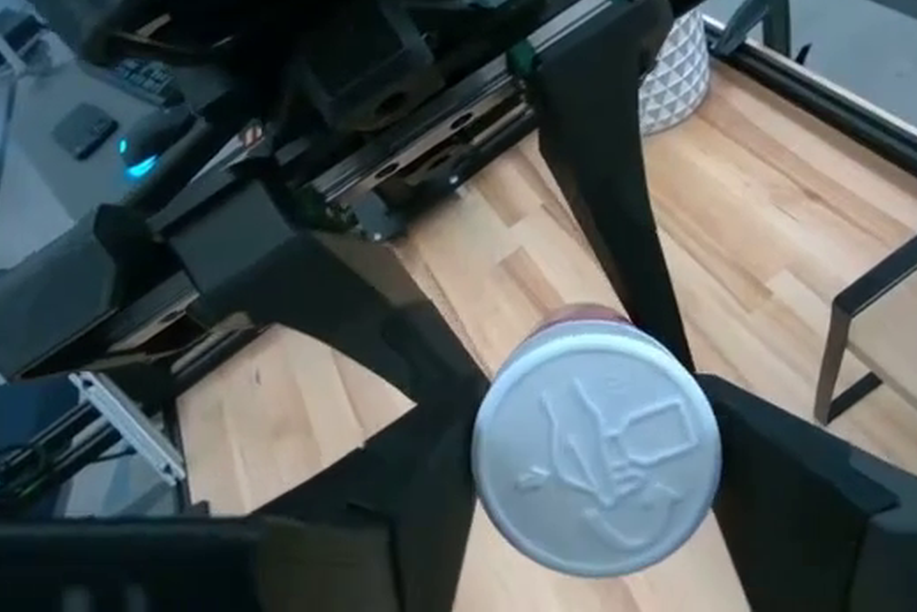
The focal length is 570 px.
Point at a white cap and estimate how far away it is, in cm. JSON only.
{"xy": [594, 439], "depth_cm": 8.8}
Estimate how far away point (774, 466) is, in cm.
7.6
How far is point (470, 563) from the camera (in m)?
0.451
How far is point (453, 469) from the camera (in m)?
0.082
